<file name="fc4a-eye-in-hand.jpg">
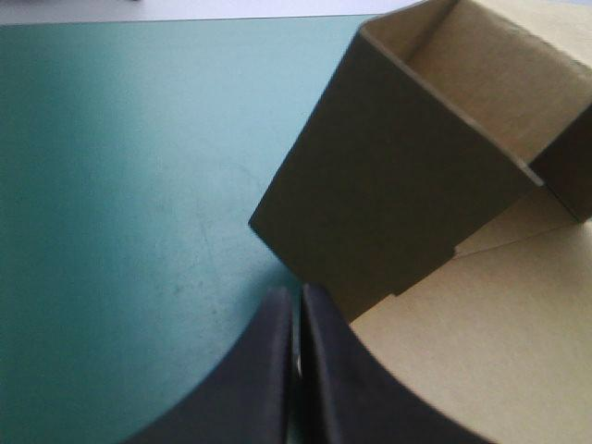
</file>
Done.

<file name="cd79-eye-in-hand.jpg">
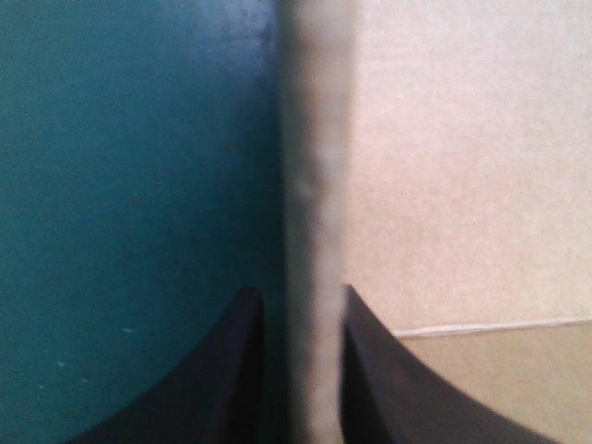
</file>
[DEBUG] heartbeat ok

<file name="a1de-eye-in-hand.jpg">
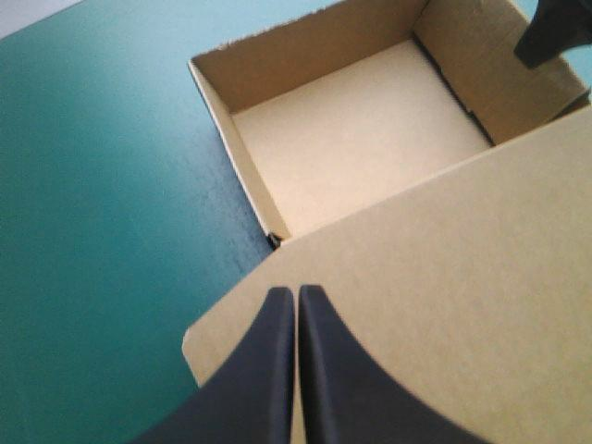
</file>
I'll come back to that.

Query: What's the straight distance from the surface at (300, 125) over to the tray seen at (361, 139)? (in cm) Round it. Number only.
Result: 7
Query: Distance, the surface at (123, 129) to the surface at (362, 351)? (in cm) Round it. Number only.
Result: 49
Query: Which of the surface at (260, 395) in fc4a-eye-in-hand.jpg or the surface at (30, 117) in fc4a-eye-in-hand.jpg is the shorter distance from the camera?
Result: surface at (260, 395) in fc4a-eye-in-hand.jpg
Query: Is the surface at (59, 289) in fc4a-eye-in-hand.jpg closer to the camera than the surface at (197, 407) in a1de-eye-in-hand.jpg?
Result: no
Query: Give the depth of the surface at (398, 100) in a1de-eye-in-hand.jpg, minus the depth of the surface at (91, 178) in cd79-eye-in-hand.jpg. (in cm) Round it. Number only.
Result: 33
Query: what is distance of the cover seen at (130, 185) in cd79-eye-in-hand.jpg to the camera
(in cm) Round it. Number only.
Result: 16
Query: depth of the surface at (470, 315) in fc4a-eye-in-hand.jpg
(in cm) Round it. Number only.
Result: 41
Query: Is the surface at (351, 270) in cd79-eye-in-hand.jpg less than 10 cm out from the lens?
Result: no
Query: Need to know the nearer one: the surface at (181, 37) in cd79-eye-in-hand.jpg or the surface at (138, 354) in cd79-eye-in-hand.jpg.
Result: surface at (181, 37) in cd79-eye-in-hand.jpg
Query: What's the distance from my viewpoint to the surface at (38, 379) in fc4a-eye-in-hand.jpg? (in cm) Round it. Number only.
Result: 32
